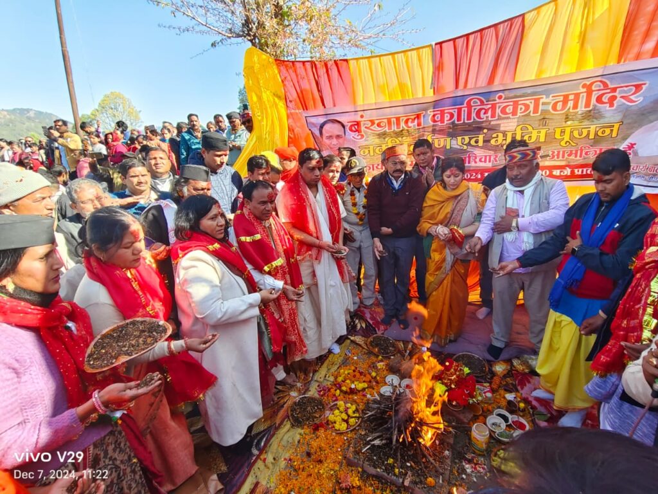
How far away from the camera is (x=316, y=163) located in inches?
137

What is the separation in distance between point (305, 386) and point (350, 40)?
22.9 feet

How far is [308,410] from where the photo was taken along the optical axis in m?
3.00

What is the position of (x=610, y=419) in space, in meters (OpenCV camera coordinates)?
(1.79, 1.10, 1.86)

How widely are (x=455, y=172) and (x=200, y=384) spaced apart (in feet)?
12.2

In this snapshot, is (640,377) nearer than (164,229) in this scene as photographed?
Yes

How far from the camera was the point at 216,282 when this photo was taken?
7.43 ft

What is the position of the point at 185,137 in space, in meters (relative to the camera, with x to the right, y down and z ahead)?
(-3.09, -2.36, 6.29)

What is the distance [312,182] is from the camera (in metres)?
3.55

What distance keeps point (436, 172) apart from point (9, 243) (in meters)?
4.88

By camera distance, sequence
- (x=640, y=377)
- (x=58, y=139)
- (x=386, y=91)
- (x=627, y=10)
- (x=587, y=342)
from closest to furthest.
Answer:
(x=640, y=377) → (x=587, y=342) → (x=627, y=10) → (x=386, y=91) → (x=58, y=139)

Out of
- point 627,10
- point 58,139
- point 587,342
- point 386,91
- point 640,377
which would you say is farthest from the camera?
point 58,139

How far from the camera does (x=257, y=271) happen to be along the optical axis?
291 cm

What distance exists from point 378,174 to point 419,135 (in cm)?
118

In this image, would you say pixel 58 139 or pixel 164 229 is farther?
pixel 58 139

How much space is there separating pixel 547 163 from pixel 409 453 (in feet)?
13.6

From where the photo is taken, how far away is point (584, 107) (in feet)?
12.3

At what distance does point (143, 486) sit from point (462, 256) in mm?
3786

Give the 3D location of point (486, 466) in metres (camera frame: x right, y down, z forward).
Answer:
(1.28, 1.79, 2.38)

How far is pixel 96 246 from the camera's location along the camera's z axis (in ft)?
6.11

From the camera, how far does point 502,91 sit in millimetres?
4141

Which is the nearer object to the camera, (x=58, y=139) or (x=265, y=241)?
(x=265, y=241)

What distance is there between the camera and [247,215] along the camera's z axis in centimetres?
296
